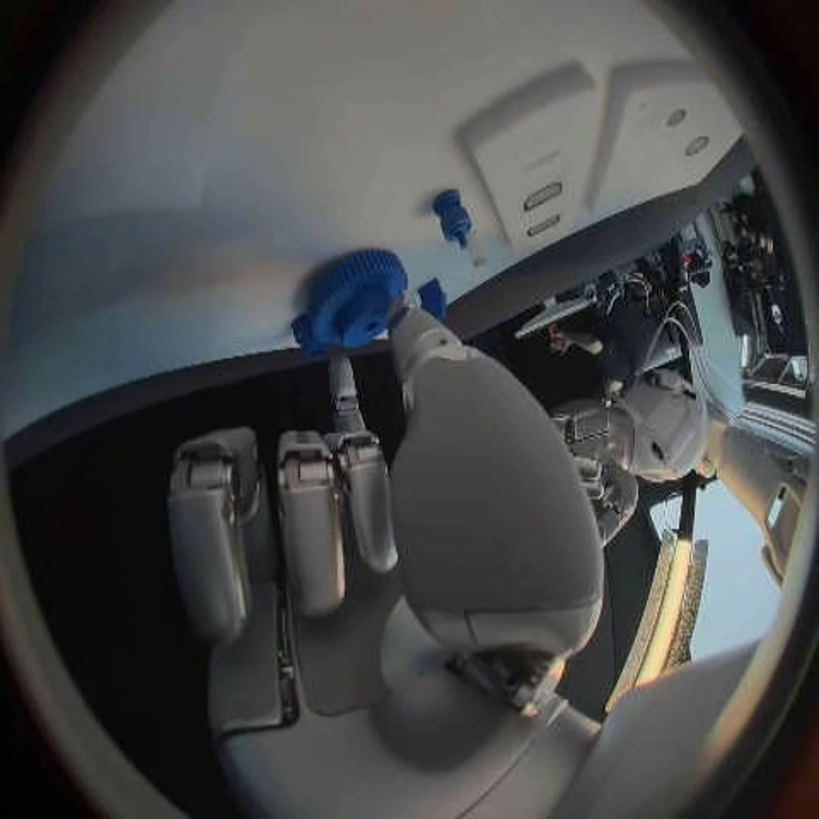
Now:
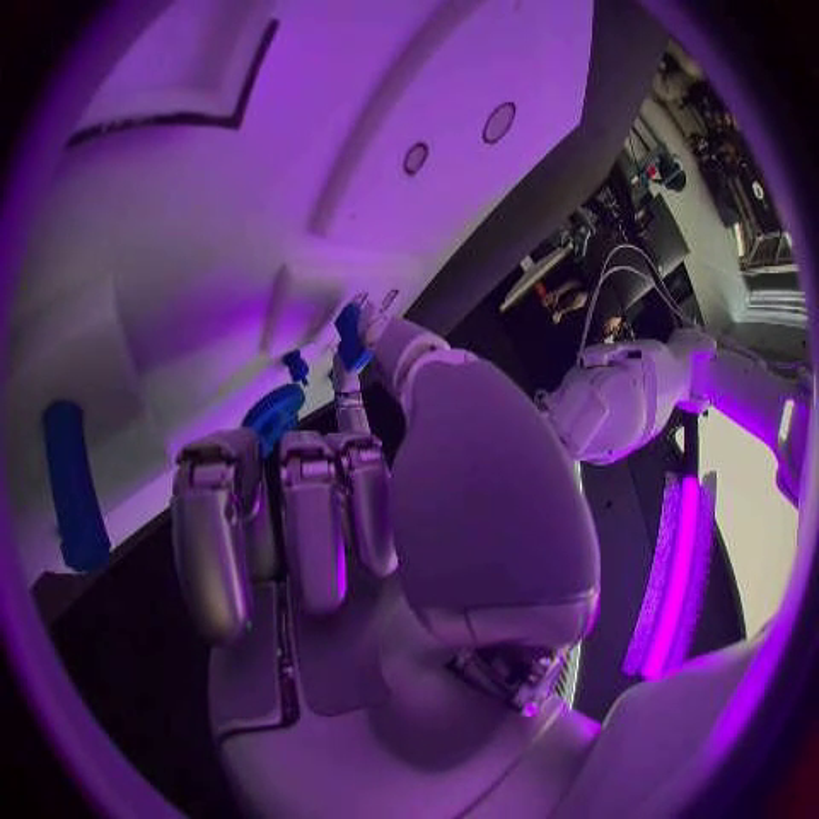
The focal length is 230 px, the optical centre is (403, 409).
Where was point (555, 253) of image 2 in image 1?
[578, 301]
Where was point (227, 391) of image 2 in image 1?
[368, 159]
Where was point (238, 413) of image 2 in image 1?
[326, 241]
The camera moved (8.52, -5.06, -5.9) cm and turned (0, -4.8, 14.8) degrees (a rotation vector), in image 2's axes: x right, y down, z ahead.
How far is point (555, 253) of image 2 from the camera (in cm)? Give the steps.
Same point in image 1: (578, 301)
Lens distortion: too large to triangulate
Depth by eye ≈ 106.0 cm
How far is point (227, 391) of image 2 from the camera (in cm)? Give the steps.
Same point in image 1: (368, 159)
Lens distortion: too large to triangulate
Depth by eye ≈ 11.7 cm
